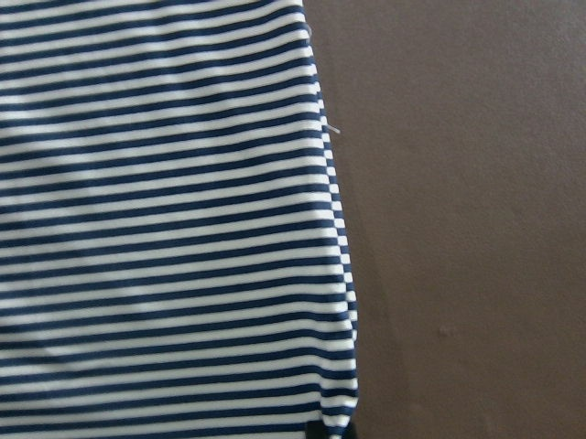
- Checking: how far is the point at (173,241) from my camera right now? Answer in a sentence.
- From the lens, the point at (173,241) is about 15.2cm away.
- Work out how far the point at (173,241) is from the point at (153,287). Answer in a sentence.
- The distance of the point at (173,241) from the point at (153,287) is about 1.8cm.
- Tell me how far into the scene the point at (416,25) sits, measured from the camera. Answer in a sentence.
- The picture puts the point at (416,25) at a depth of 15.8cm.
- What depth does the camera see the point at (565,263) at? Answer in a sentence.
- The estimated depth of the point at (565,263) from the camera is 15.2cm.
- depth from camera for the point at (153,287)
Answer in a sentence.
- The range from the camera to the point at (153,287) is 15.1cm.
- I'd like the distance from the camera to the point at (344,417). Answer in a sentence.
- The point at (344,417) lies at roughly 14.2cm from the camera.
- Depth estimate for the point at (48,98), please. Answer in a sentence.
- The point at (48,98) lies at roughly 15.7cm from the camera.
